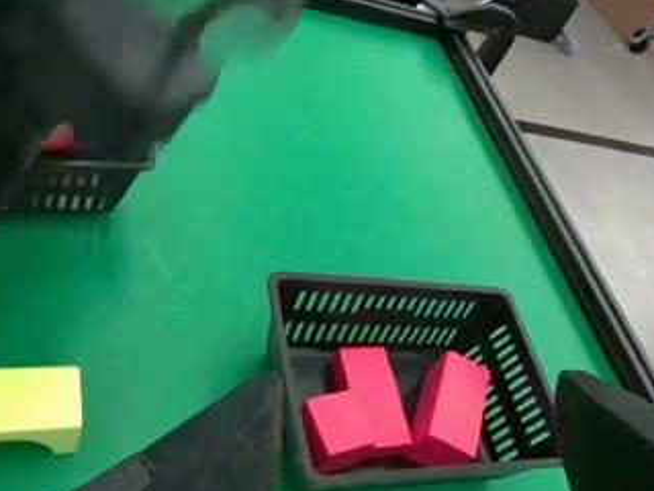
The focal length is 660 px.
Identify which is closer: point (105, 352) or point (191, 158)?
point (105, 352)

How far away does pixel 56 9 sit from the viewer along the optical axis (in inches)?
7.54

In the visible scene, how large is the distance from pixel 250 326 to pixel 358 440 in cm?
9.6

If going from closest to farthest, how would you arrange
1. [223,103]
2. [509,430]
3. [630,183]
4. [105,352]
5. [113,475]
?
1. [113,475]
2. [105,352]
3. [509,430]
4. [223,103]
5. [630,183]

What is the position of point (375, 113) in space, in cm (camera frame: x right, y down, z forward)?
(4.0, -10.6, 54.3)

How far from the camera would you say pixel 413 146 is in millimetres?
535

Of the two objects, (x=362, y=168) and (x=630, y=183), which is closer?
(x=362, y=168)

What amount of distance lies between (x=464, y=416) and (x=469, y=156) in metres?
0.280

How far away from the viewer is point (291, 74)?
1.745ft

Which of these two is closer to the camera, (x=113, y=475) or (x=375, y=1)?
(x=113, y=475)

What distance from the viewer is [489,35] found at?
0.693m

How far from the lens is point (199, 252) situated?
1.258ft

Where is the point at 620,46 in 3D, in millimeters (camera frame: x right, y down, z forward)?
(1451, -981, 3253)

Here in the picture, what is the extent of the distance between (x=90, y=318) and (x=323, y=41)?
1.141ft

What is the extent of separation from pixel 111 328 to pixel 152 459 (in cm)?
27.4

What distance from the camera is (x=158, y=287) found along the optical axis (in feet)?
1.171

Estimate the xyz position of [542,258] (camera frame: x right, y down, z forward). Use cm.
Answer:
(16.7, 1.1, 50.4)

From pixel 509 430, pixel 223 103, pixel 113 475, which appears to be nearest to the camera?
pixel 113 475

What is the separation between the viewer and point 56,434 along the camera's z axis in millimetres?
267

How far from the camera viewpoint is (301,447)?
277 millimetres

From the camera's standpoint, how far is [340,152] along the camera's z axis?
0.493 meters

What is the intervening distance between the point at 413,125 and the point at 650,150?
2444mm

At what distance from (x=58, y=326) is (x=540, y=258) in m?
0.346
